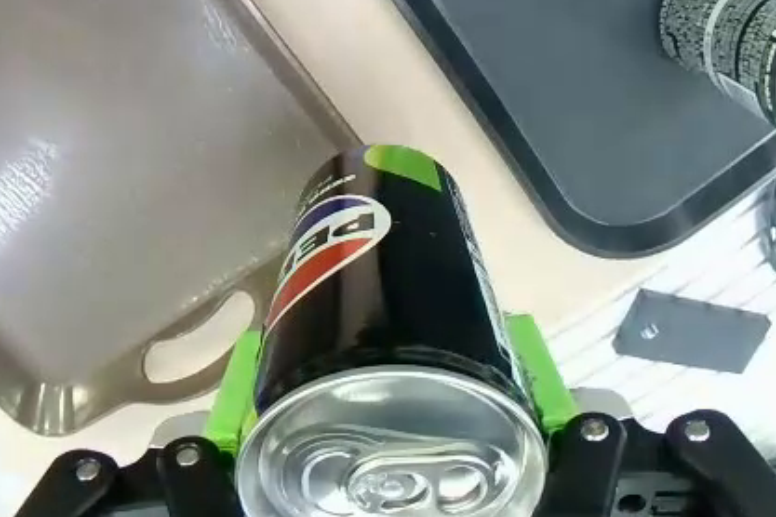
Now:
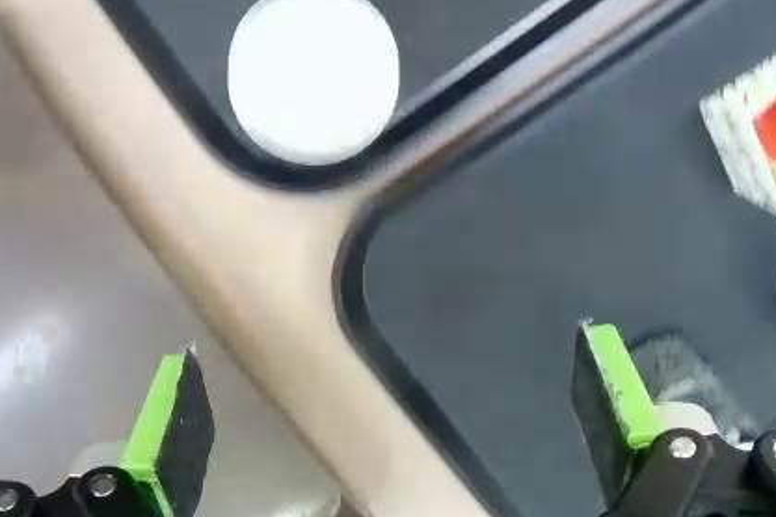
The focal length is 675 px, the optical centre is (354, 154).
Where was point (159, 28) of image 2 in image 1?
out of view
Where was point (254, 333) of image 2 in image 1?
out of view
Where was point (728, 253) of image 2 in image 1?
out of view
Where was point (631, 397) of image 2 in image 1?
on the gripper
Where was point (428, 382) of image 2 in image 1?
[452, 13]
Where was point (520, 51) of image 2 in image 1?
out of view
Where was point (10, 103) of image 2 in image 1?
out of view
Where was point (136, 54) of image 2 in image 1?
out of view
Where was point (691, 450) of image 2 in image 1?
on the gripper
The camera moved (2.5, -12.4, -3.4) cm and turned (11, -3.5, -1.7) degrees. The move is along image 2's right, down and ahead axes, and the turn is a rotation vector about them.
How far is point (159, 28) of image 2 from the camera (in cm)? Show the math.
Same point in image 1: out of view, so can't triangulate
Depth by eye ≈ 31.6 cm
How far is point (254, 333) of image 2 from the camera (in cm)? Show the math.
Same point in image 1: out of view, so can't triangulate
Depth by eye ≈ 34.2 cm
